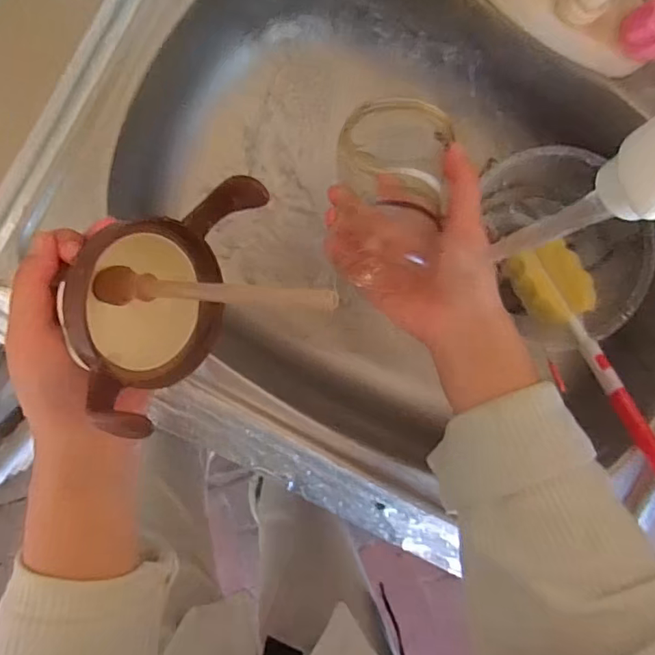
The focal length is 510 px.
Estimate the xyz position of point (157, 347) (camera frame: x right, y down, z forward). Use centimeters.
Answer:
(-9.4, 1.0, 27.9)

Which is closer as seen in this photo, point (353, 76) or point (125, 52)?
point (125, 52)

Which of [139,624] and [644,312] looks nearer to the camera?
[139,624]

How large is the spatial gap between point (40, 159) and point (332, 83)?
0.848 feet

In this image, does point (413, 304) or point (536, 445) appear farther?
point (413, 304)

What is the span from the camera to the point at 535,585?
0.275m

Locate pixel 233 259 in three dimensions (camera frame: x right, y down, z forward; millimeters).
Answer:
(-88, -65, 469)

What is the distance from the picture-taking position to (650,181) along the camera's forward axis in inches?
6.15

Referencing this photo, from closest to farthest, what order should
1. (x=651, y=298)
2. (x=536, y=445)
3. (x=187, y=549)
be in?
(x=536, y=445)
(x=651, y=298)
(x=187, y=549)

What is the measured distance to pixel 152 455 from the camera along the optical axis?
58.5 centimetres

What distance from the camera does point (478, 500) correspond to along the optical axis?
0.976ft

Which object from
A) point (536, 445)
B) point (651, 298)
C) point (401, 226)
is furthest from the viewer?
point (651, 298)

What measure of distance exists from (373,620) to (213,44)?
577mm

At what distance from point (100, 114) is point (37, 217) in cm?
8.1

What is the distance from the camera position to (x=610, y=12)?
32.1 cm

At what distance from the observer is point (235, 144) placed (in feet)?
1.472

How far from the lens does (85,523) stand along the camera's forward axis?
0.258 meters

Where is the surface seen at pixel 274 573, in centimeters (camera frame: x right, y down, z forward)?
(-6.5, 29.4, 63.9)

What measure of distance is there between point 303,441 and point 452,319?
14.3cm

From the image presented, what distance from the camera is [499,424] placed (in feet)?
0.959

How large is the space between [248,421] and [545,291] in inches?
10.83

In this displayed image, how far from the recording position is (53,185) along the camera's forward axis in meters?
0.331

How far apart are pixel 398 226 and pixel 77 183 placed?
0.714ft
